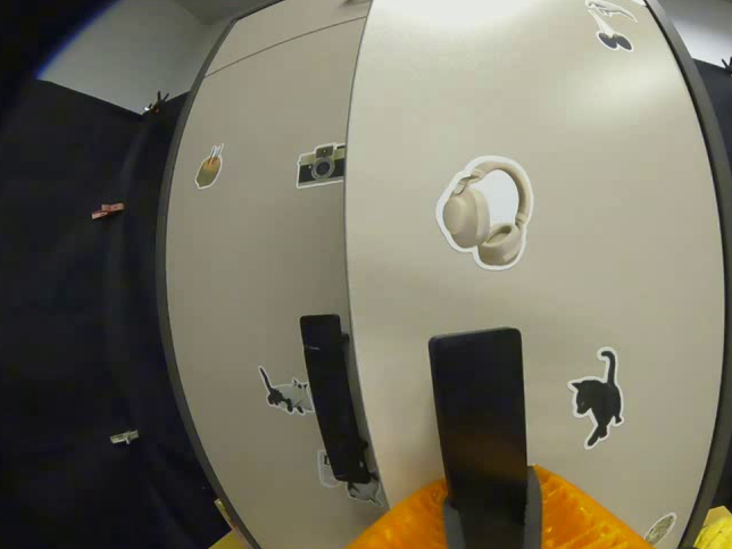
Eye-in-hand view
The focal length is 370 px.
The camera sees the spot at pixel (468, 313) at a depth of 0.143 meters.
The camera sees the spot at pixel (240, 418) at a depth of 0.320 meters.
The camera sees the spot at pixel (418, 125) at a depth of 0.148 meters.
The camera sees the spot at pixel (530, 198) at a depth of 0.150 meters.
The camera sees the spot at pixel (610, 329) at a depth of 0.150 meters.
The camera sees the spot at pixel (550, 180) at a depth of 0.152 meters.
